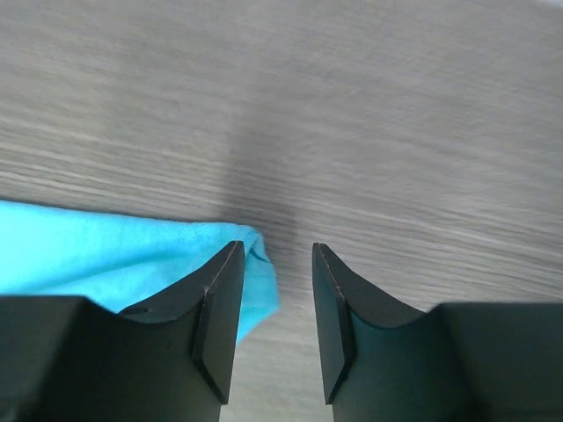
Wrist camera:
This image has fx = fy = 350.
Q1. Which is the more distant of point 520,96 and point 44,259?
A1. point 520,96

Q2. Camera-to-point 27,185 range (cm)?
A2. 17.0 cm

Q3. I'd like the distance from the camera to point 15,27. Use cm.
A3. 16.5 cm

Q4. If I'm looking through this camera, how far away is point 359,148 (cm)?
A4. 19.2 cm

